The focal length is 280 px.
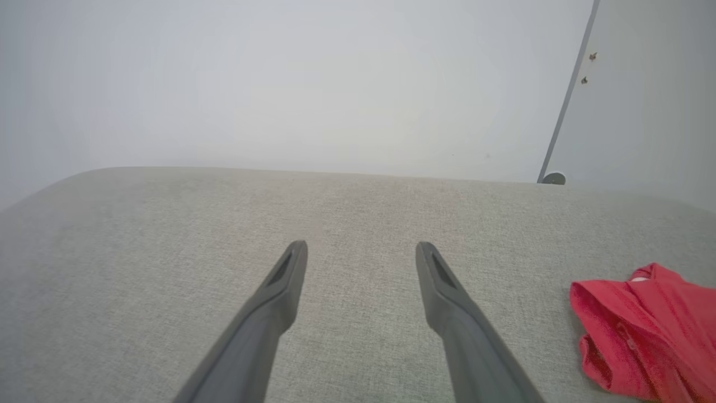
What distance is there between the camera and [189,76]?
1.886ft

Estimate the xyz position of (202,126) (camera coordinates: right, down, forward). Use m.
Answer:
(-0.360, -0.172, 0.638)

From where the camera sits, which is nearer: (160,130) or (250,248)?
(250,248)

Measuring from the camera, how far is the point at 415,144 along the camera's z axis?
556 millimetres

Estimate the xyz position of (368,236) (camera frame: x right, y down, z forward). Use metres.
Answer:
(0.011, 0.036, 0.275)

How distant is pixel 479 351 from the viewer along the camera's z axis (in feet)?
0.21

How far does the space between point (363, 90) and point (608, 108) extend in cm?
42.3

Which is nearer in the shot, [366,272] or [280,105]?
[366,272]

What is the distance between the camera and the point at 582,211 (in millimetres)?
307

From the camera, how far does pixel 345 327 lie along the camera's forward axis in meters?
0.20

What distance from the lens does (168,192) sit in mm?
392

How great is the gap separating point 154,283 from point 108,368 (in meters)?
0.07

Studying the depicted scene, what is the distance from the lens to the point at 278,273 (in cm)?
8.9

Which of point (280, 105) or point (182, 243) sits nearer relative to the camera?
point (182, 243)

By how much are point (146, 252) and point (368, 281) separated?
23.2 centimetres

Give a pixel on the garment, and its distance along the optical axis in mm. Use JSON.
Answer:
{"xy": [644, 331], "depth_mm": 151}

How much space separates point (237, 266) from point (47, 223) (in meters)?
0.34

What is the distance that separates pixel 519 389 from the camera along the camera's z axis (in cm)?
5.5
